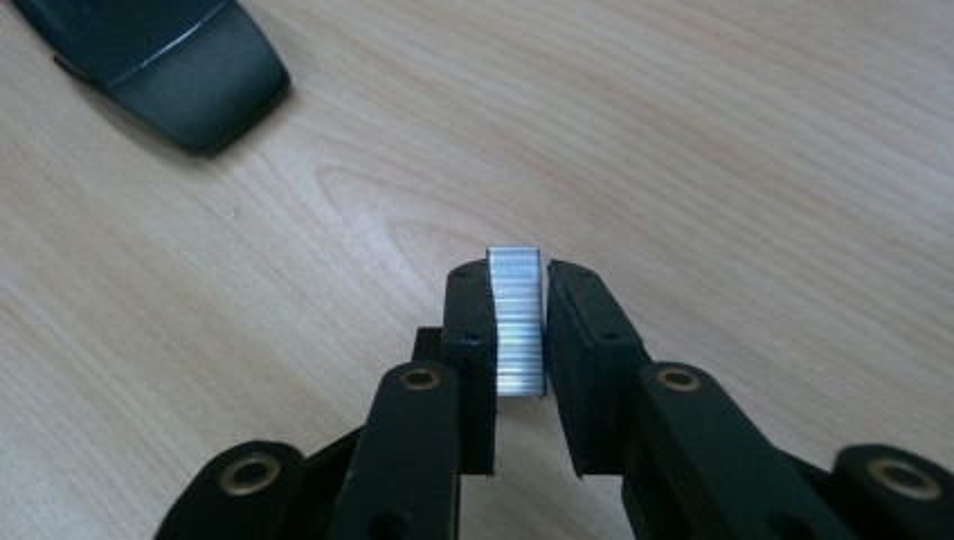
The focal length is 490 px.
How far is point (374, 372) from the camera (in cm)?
12.4
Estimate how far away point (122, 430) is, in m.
0.119
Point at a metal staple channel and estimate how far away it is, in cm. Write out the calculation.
Pixel: (514, 262)
Edge pixels: (513, 249), (522, 395)
Span in pixels = sqrt((522 - 513)^2 + (395 - 249)^2) = 146 px
Real span ≈ 3.0 cm
Distance from the camera = focal length * real span / span in pixels = 490 * 3.0 / 146 = 10.1 cm
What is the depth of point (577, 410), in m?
0.079
